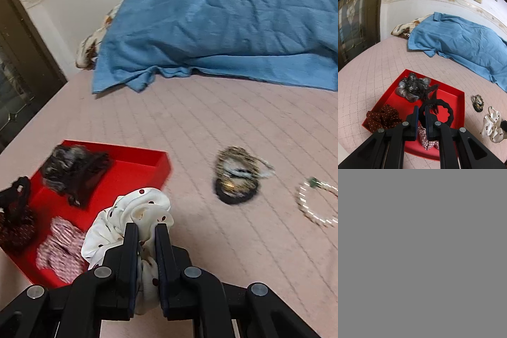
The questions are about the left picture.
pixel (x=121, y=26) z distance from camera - 23.3 in
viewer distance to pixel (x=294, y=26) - 13.3 in
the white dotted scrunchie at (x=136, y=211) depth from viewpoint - 5.1 in
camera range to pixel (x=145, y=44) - 20.5 in
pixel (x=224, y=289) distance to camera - 2.9 in
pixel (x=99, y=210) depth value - 11.7 in
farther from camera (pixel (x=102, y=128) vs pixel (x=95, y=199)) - Pixel (x=102, y=128)
